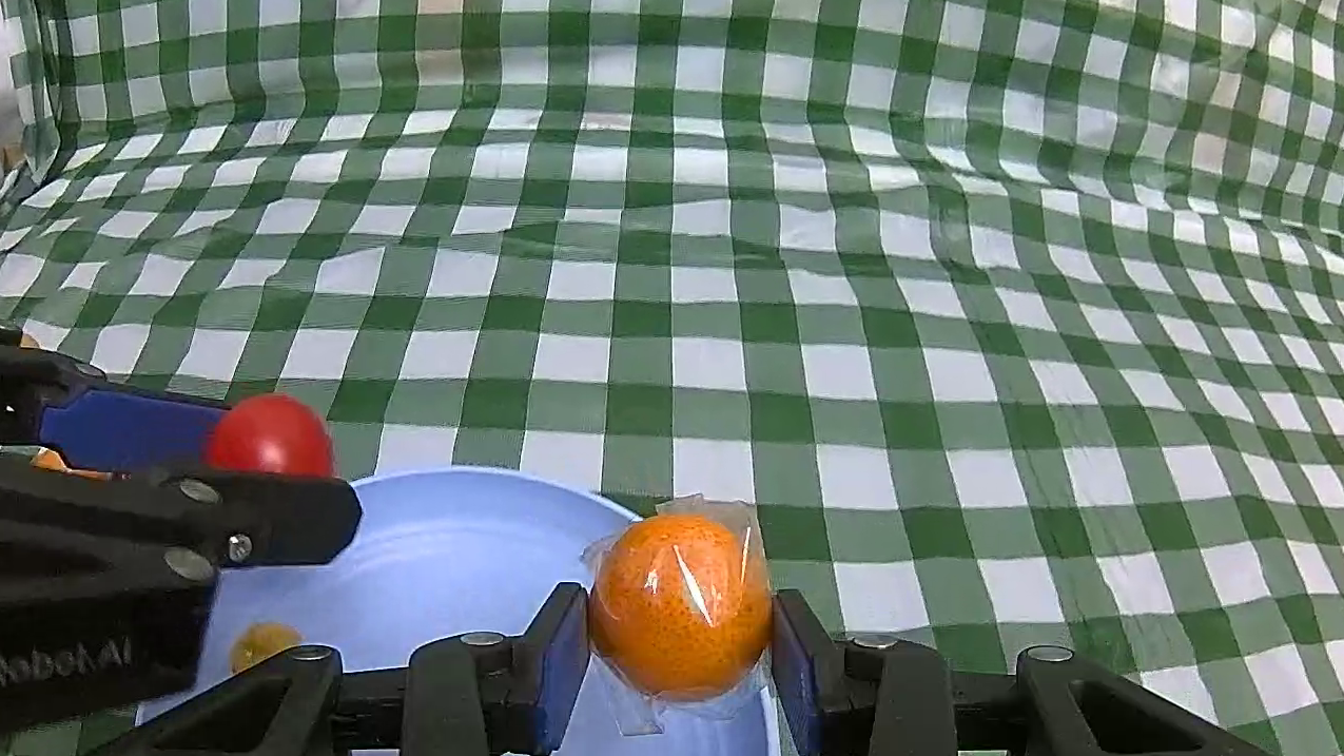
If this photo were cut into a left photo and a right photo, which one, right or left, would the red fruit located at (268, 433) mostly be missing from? Right.
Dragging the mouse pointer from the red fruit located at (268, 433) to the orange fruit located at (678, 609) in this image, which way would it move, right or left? Right.
